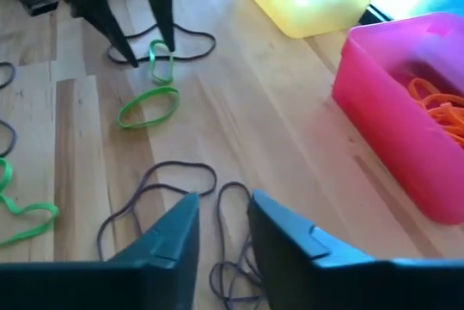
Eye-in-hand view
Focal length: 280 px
(1) What lateral offset separates the pink basket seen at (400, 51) from the gripper's fingertips?
Options: right 20.4 centimetres | left 20.4 centimetres
Solution: right 20.4 centimetres
(2) Along the line the hand is pointing, how far ahead of the fingertips does the pink basket lie?
Options: 22.2 centimetres | 12.7 centimetres
Solution: 22.2 centimetres
(3) Report the pink basket's offset above or below the gripper's aim line in the gripper frame.
Options: down 5.5 centimetres | up 5.5 centimetres
Solution: up 5.5 centimetres
